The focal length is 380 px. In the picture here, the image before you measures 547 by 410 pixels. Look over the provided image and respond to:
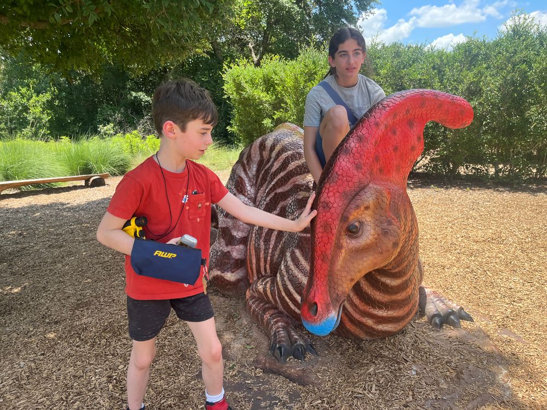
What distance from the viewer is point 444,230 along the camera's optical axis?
488 cm

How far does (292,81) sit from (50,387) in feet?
28.6

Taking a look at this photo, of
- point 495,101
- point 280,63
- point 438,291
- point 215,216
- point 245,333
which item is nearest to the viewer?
point 245,333

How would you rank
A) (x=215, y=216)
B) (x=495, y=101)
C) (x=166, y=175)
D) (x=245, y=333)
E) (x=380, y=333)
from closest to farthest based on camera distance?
1. (x=166, y=175)
2. (x=380, y=333)
3. (x=245, y=333)
4. (x=215, y=216)
5. (x=495, y=101)

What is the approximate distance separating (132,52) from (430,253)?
4.11 metres

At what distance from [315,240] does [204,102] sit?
745 millimetres

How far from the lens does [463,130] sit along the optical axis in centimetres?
760

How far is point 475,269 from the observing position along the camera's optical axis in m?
3.67

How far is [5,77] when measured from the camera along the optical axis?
20.9m

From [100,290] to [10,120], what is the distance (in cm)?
2063

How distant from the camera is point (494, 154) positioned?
7707 millimetres

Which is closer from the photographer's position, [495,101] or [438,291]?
[438,291]

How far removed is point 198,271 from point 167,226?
260 millimetres

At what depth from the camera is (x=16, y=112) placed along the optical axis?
19.6m

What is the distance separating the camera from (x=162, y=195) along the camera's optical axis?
1641 millimetres

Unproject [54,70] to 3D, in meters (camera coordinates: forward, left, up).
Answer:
(4.30, 2.45, 1.51)

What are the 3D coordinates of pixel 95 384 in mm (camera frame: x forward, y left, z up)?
(2240, 1040, -1050)

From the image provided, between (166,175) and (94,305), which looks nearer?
(166,175)

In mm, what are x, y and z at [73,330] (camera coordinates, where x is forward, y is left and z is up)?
(2836, 1483, -929)

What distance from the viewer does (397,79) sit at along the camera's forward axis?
8.73m

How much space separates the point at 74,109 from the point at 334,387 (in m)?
22.6

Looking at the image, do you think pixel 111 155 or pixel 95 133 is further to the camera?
pixel 95 133

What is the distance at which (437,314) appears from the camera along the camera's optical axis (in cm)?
261
